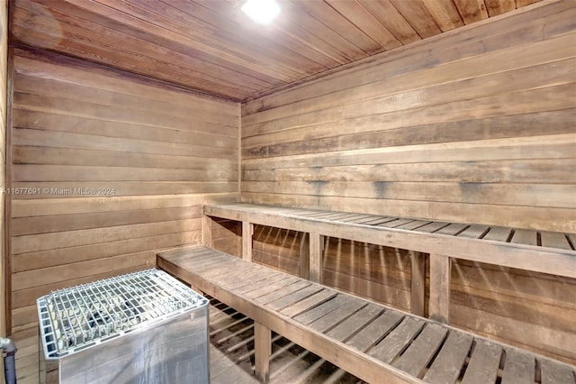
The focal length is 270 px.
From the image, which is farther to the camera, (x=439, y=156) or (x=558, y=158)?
(x=439, y=156)

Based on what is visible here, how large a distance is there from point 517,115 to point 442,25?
0.72m

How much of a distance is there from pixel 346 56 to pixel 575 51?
131 centimetres

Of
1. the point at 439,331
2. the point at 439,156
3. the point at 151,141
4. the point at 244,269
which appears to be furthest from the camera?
the point at 151,141

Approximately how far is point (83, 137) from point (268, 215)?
167 cm

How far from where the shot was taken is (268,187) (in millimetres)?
3008

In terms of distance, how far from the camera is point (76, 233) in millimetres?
2213

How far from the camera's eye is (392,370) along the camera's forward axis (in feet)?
3.43

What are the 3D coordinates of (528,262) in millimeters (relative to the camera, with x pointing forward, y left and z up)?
(1112, -999, -293)

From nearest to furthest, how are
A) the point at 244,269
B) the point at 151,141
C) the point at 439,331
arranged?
the point at 439,331, the point at 244,269, the point at 151,141

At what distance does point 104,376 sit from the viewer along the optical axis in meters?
0.98

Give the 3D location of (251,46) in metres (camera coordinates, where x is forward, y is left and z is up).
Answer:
(1.98, 0.27, 1.07)

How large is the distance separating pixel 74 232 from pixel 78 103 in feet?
3.47

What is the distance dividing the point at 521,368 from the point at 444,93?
1.54 metres

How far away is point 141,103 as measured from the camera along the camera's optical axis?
2549 millimetres

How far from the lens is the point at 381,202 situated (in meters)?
2.08

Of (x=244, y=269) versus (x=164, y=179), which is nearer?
(x=244, y=269)

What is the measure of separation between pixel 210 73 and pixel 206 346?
2203 mm

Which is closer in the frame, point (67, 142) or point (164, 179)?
point (67, 142)

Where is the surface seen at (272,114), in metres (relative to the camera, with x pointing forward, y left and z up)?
(2.95, 0.17, 0.86)

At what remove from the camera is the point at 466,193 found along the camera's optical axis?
1694 millimetres

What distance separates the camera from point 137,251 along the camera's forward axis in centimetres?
255

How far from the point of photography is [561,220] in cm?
141
